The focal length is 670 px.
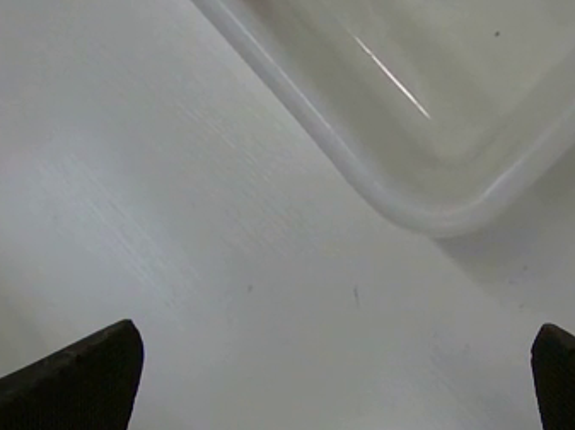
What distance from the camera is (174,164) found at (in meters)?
0.47

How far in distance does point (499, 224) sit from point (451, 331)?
0.08m

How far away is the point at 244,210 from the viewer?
17.89 inches

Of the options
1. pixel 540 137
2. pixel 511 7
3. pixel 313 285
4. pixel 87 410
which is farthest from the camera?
pixel 313 285

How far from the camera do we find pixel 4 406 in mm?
98

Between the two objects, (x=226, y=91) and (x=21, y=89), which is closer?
(x=226, y=91)

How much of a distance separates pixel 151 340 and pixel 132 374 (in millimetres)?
341

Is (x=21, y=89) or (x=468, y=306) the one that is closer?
(x=468, y=306)

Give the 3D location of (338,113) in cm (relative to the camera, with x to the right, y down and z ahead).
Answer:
(2.4, -4.6, 31.0)

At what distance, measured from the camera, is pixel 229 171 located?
456 mm

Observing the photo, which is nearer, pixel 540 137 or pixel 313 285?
pixel 540 137

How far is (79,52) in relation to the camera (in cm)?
47.9

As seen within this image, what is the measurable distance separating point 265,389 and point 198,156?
0.16 m

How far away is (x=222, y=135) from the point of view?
456mm

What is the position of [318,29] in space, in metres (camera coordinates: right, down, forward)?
(0.020, -0.117, 0.432)

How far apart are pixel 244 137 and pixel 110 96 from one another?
9.9 centimetres

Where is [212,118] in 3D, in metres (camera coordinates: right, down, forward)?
(-0.049, -0.063, 0.457)

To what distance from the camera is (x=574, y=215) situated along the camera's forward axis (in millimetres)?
401

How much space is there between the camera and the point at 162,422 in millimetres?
477

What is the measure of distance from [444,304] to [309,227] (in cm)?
10.1

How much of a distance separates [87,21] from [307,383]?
0.29m

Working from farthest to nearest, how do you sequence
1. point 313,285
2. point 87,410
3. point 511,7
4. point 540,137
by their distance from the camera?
point 313,285, point 511,7, point 540,137, point 87,410

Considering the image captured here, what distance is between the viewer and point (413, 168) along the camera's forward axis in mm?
423
